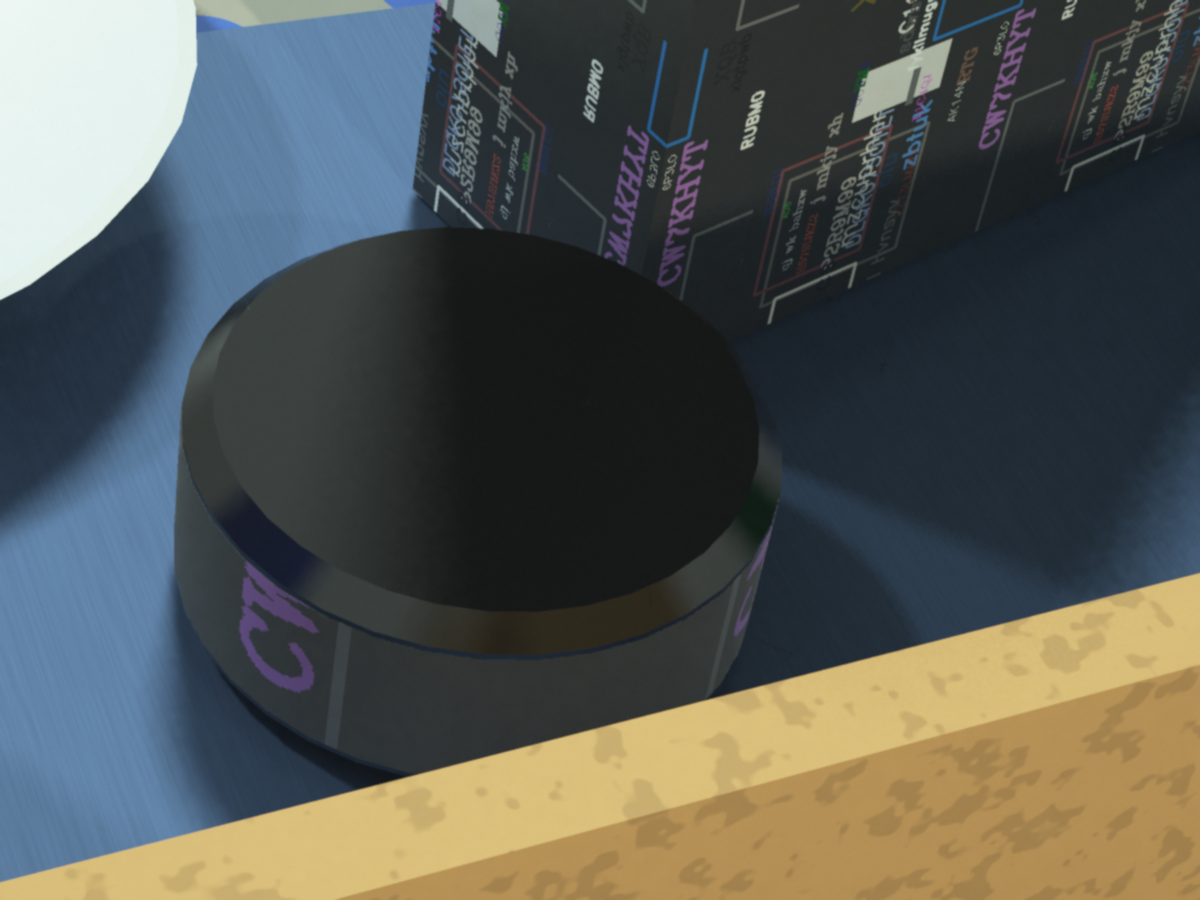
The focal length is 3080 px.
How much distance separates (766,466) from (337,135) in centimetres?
12.7

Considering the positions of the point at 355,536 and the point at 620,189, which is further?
the point at 620,189

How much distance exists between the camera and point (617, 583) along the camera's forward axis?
411 mm

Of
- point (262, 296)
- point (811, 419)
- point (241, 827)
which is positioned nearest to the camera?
point (241, 827)

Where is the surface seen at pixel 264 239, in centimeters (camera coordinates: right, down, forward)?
(-5.5, -3.4, 50.3)

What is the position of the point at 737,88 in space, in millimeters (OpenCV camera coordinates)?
(20, -53, 455)

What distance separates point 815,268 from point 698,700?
9.6 centimetres

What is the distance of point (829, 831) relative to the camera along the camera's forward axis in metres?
0.221

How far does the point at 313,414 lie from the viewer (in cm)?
42.6

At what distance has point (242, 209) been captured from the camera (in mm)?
508

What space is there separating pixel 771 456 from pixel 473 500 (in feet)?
0.148

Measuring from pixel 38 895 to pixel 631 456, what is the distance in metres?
0.236

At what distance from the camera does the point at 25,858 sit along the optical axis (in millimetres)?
409

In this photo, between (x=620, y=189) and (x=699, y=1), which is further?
(x=620, y=189)

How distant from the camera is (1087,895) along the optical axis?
245 millimetres

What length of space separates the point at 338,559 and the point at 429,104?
0.389ft

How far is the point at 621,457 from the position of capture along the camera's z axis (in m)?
0.428

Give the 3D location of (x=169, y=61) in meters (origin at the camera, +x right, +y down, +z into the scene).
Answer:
(-0.069, -0.062, 0.495)

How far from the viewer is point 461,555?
411mm

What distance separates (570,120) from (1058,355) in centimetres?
9.6

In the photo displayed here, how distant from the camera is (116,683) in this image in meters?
0.432

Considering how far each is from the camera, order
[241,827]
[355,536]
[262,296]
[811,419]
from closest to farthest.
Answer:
[241,827], [355,536], [262,296], [811,419]
